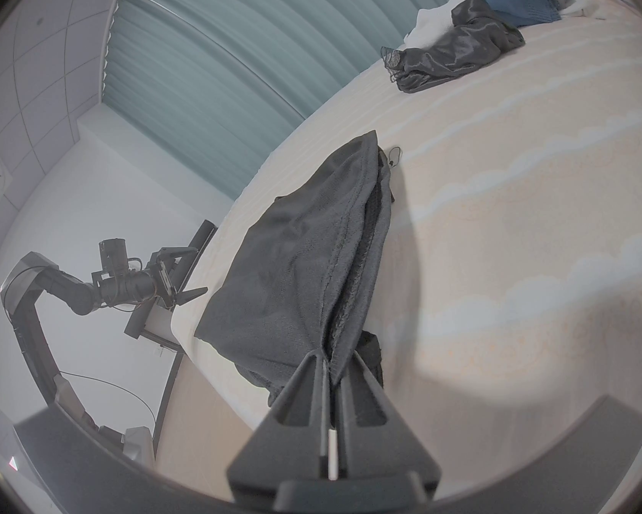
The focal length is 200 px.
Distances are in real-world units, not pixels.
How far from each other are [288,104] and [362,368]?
1.87 meters

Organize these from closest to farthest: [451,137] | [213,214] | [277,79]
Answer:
1. [451,137]
2. [277,79]
3. [213,214]

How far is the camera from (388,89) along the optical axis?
0.32 m

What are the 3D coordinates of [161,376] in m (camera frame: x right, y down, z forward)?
(-2.090, 1.582, 1.933)

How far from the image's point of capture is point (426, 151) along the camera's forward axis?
0.482ft

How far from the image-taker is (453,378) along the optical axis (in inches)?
2.48

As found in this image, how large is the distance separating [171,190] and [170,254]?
2406 millimetres

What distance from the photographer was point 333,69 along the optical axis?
1078mm

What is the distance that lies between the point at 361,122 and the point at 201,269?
785 millimetres

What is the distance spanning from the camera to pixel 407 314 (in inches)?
3.72

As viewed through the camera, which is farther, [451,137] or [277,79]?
[277,79]

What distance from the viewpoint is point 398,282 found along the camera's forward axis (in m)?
0.11

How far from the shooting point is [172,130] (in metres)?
1.71

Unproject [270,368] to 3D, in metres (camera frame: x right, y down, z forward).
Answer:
(-0.035, 0.077, 0.125)

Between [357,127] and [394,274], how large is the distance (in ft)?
1.01

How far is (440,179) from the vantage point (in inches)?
4.76

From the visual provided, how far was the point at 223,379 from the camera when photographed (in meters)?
0.21

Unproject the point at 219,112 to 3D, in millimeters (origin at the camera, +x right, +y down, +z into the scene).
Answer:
(-984, -1372, 1491)

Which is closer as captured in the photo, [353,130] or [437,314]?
[437,314]

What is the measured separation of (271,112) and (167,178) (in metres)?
1.60

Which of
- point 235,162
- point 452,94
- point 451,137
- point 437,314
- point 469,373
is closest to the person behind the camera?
point 469,373

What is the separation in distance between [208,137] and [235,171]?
0.49 metres
